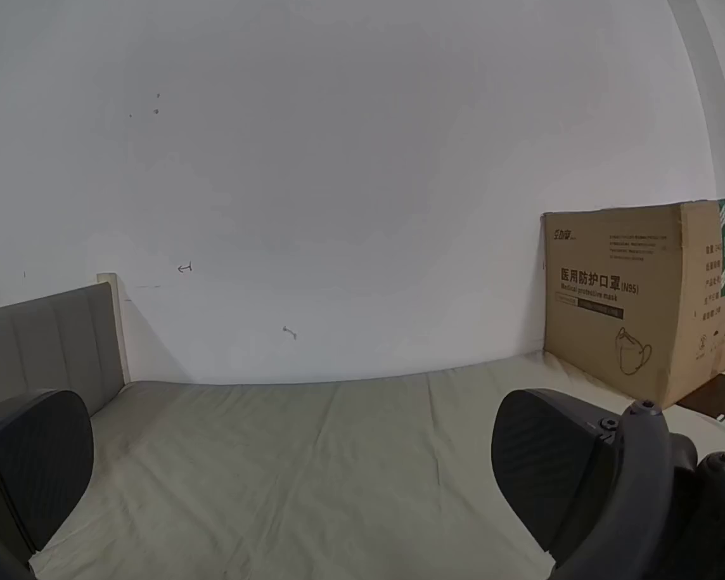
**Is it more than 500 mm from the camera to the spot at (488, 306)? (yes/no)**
yes

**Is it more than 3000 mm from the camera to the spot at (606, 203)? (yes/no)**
no

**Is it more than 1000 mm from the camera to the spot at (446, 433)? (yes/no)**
no

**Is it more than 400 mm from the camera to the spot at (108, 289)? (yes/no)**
yes

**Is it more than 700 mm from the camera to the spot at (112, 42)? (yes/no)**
yes

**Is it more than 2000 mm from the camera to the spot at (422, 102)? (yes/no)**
no

